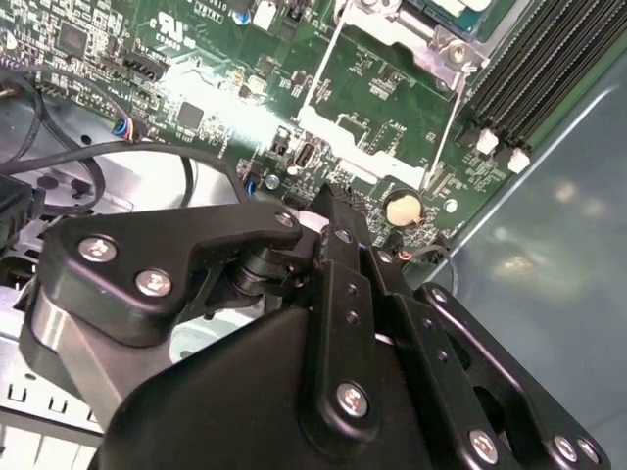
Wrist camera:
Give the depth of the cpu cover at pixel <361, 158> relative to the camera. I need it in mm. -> I'd say 154 millimetres.
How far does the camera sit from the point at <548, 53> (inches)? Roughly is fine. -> Estimated at 7 inches.
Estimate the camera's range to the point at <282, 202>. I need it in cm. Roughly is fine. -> Around 22 centimetres.
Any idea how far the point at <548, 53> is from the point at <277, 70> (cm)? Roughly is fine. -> Straight line: 12 centimetres.
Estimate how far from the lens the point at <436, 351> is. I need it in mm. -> Somewhere near 86 millimetres.
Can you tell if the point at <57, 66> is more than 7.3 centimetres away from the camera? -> Yes
